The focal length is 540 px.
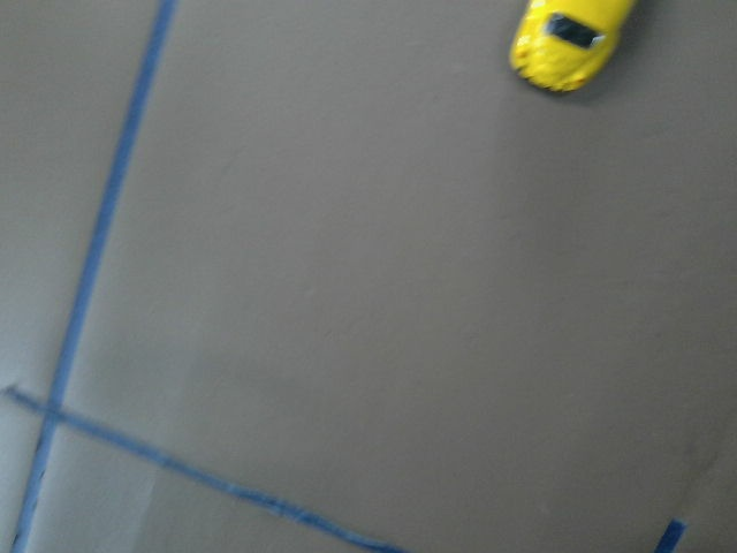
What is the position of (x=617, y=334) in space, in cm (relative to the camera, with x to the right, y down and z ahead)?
(14.7, 3.3, 31.7)

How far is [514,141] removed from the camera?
307 mm

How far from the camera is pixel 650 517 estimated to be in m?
0.334

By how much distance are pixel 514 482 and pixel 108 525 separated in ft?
0.960

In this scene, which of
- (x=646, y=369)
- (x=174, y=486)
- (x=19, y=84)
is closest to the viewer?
(x=646, y=369)

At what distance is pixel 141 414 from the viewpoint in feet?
1.220

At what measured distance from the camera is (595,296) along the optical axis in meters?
0.315

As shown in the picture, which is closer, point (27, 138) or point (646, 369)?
point (646, 369)

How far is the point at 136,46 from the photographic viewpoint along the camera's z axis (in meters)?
0.327

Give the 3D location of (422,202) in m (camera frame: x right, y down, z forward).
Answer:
(0.032, -0.046, 0.319)

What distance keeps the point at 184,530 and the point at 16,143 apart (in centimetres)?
28.8

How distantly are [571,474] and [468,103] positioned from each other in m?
0.236

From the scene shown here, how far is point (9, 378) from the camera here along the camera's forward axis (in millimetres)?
382

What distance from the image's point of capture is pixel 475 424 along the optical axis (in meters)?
0.338

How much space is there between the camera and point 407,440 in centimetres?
34.7

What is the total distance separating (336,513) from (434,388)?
0.371ft

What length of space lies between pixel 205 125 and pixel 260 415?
19.0 centimetres

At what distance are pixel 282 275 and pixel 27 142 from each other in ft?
0.620

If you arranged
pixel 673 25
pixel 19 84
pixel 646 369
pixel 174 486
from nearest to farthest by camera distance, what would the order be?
pixel 673 25 → pixel 646 369 → pixel 19 84 → pixel 174 486

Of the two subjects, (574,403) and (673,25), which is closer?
(673,25)

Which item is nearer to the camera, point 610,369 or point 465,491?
point 610,369

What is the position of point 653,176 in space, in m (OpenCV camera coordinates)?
(0.160, -0.058, 0.301)

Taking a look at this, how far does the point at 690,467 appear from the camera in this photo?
12.79 inches
